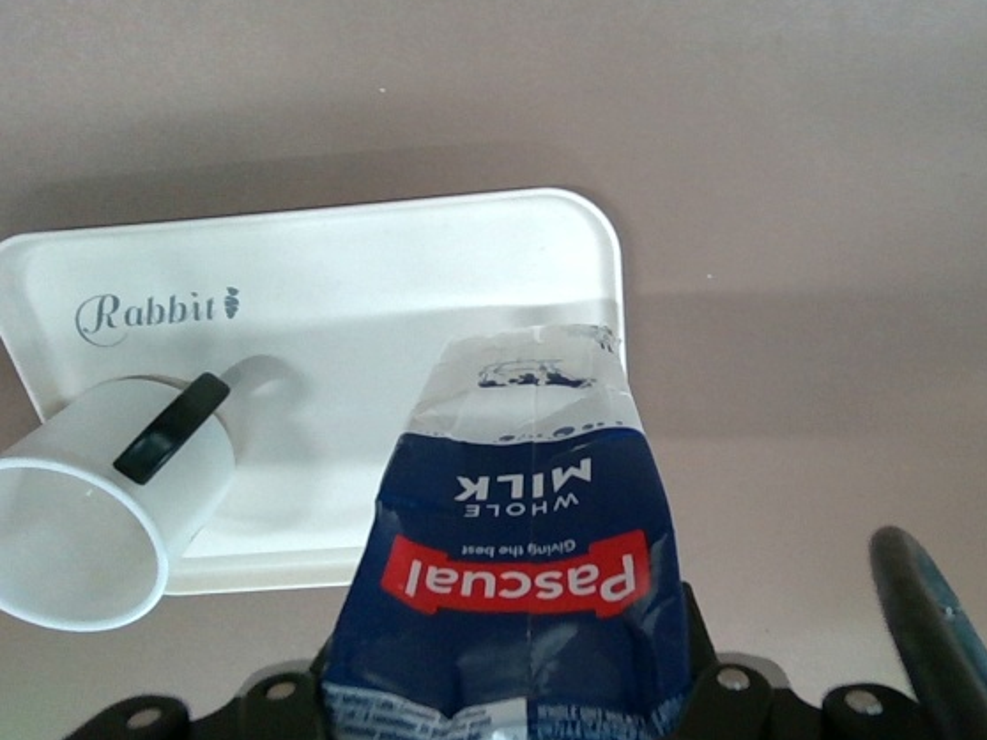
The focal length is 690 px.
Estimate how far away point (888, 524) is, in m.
0.405
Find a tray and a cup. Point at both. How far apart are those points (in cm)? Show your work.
Tray: pixel (324, 310), depth ≈ 34.1 cm
Cup: pixel (68, 570), depth ≈ 33.0 cm
Gap across the image ≈ 17.6 cm
Depth gap = 34.1 − 33.0 = 1.1 cm
Straight-line distance = √(gap across the image² + depth gap²) = √(17.6² + 1.1²) = 17.6 cm
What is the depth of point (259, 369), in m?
0.354
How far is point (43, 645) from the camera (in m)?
0.442
